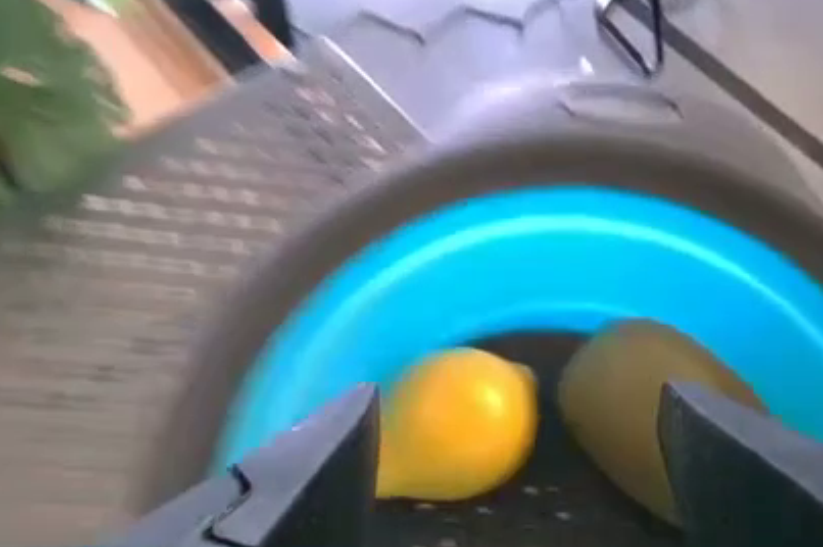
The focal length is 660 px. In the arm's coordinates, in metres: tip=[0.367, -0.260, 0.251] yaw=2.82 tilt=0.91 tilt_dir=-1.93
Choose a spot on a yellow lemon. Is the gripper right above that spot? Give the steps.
Yellow lemon: at (454, 421)
Going straight down, the gripper lands at: (486, 537)
Error right in the image: about -0.011 m
Error up in the image: about 0.025 m
Image right, in the arm's axes = (cos(yaw), sin(yaw)) = (cos(2.82), sin(2.82)) = (-0.949, 0.316)
Image up, in the arm's axes = (-sin(yaw), cos(yaw)) = (-0.316, -0.949)
Move = error right * image right + error up * image up = -0.011 * (-0.949, 0.316) + 0.025 * (-0.316, -0.949) = (0.003, -0.027) m
Target = tip + move = (0.367, -0.260) + (0.003, -0.027) = (0.370, -0.287) m
Length of the move = sqrt(0.003^2 + (-0.027)^2) = 0.027 m
Lined up (within 0.02 m)? 0.027 >= 0.02, so no
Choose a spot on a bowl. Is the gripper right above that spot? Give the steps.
Bowl: at (578, 260)
Going straight down, the gripper lands at: (486, 537)
Error right in the image: about 0.027 m
Error up in the image: about 0.075 m
Image right, in the arm's axes = (cos(yaw), sin(yaw)) = (cos(2.82), sin(2.82)) = (-0.949, 0.316)
Image up, in the arm's axes = (-sin(yaw), cos(yaw)) = (-0.316, -0.949)
Move = error right * image right + error up * image up = 0.027 * (-0.949, 0.316) + 0.075 * (-0.316, -0.949) = (-0.049, -0.063) m
Target = tip + move = (0.367, -0.260) + (-0.049, -0.063) = (0.318, -0.323) m
Length of the move = sqrt((-0.049)^2 + (-0.063)^2) = 0.080 m
Lined up (within 0.02 m)? 0.080 >= 0.02, so no
